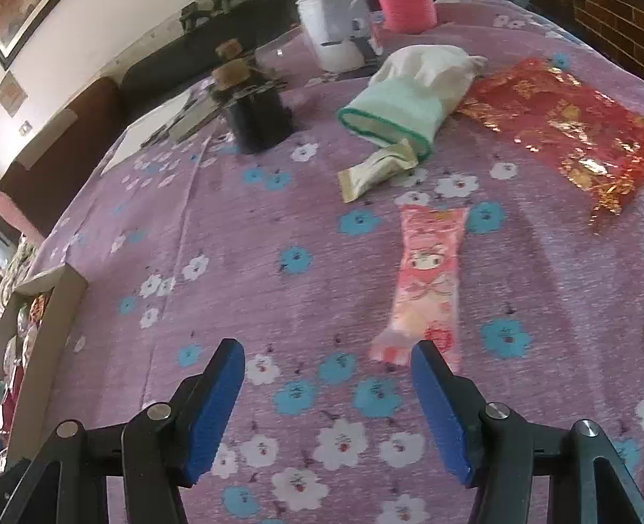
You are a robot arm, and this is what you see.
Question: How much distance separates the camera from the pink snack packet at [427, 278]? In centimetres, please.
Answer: Close to 15.1 cm.

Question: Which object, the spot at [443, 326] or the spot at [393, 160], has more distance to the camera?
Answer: The farther one is the spot at [393, 160].

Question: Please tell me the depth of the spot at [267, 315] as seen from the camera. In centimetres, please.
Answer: The camera is 19.6 cm from the spot at [267, 315].

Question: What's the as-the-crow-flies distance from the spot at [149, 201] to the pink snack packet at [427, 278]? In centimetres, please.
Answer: Close to 33.8 cm.

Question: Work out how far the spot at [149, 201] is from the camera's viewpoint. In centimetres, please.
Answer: It's roughly 35.8 cm from the lens.

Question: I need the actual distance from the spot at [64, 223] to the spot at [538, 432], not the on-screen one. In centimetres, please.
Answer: 66.7 cm or so.

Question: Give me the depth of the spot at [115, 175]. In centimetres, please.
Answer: About 49.5 cm from the camera.

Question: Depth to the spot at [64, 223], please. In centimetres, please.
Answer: Somewhere near 47.1 cm.

